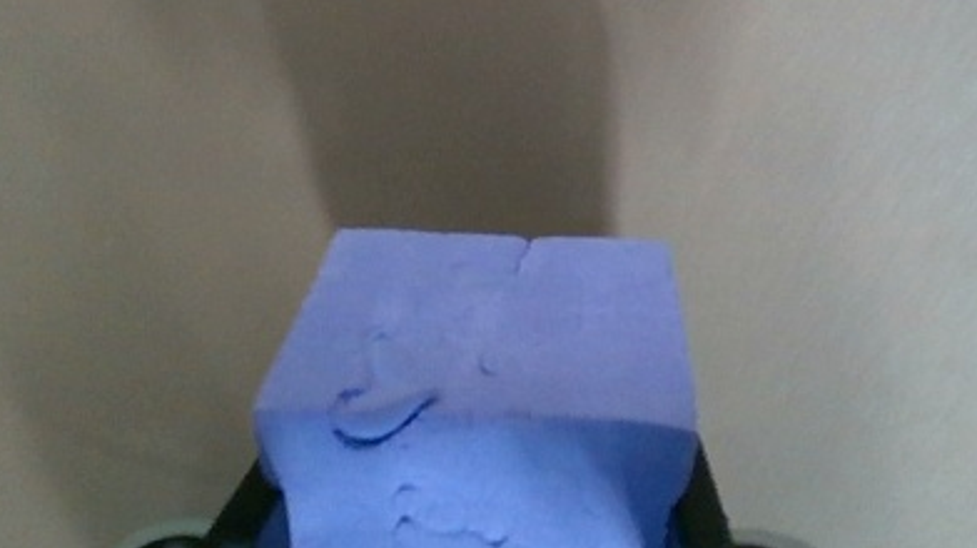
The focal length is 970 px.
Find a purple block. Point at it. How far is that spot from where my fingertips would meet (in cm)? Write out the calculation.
Where the fingertips would meet: pixel (488, 507), depth: about 16.4 cm
Purple block: pixel (477, 412), depth: about 12.8 cm
Forward = object depth - fingertip depth = 12.8 - 16.4 = -3.6 cm
Right of the fingertips: about 0.1 cm
Down from the fingertips: about -2.7 cm
Total distance = sqrt(forward^2 + right^2 + down^2) = sqrt((-3.6)^2 + 0.1^2 + (-2.7)^2) = 4.5 cm
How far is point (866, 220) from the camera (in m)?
0.21
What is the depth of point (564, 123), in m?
0.22
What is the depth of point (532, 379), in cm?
13.4
